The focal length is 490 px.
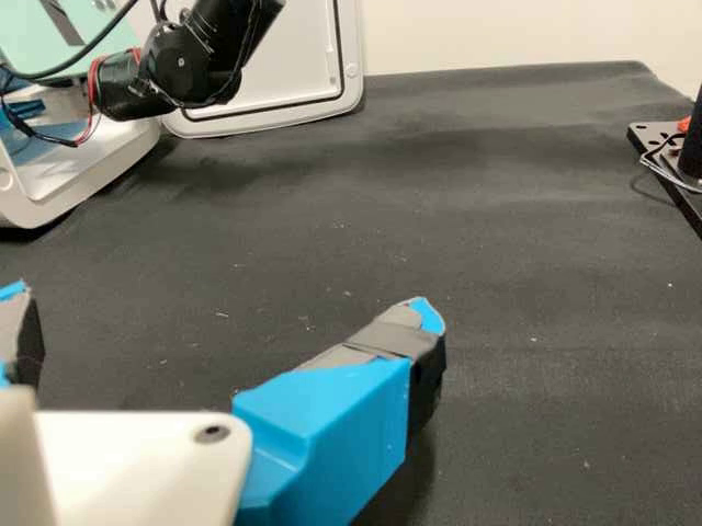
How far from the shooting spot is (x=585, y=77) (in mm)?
704

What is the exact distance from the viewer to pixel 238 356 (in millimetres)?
287

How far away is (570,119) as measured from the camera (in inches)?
22.29

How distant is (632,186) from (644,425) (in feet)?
0.85

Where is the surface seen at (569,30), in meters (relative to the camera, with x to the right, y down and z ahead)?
(0.329, -0.350, 0.740)

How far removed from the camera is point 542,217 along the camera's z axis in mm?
389

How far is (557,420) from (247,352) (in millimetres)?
169

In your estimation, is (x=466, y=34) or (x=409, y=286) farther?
(x=466, y=34)

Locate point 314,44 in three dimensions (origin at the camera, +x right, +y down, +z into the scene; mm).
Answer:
(-43, -276, 618)

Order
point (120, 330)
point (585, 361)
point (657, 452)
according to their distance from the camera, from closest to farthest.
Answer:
1. point (657, 452)
2. point (585, 361)
3. point (120, 330)

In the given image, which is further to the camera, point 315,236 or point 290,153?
point 290,153

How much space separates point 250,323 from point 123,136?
0.38m

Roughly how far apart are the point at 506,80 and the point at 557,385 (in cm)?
59.8

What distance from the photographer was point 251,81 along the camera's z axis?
620 mm

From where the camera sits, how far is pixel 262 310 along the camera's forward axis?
322mm

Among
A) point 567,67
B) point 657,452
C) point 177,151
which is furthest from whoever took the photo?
point 567,67

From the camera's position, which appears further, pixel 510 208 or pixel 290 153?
pixel 290 153

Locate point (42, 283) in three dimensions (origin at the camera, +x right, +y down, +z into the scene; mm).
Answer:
(-233, 14, 378)

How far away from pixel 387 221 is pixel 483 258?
0.298 feet

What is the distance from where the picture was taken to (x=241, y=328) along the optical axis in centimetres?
30.9

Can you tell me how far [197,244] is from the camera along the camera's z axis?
406 millimetres

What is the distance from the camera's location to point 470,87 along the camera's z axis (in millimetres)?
721

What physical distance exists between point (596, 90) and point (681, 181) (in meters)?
0.30
